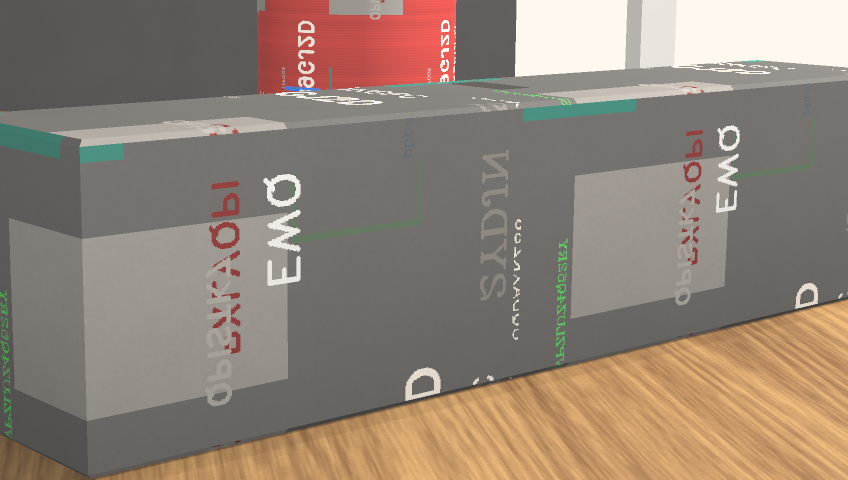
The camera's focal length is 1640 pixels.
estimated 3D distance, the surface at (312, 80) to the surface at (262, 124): 17 centimeters
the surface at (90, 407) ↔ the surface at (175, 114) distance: 5 centimeters
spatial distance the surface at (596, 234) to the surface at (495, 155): 3 centimeters
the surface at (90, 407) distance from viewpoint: 21 centimeters
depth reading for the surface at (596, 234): 27 centimeters
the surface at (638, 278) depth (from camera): 28 centimeters
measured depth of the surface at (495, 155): 25 centimeters
